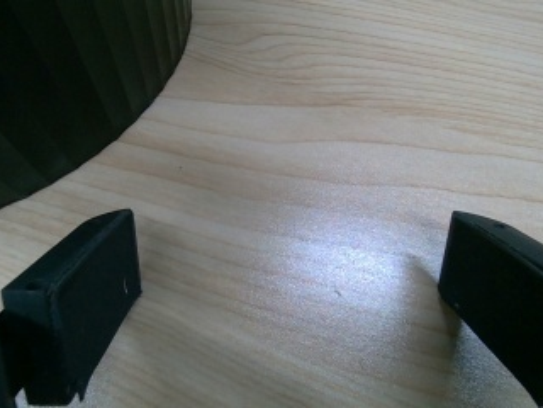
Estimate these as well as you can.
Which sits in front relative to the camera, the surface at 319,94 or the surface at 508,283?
The surface at 508,283.

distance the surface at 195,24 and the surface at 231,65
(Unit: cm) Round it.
~3 cm.

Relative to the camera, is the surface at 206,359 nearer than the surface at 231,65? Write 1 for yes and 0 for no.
1

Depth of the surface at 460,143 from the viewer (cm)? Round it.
~13 cm.

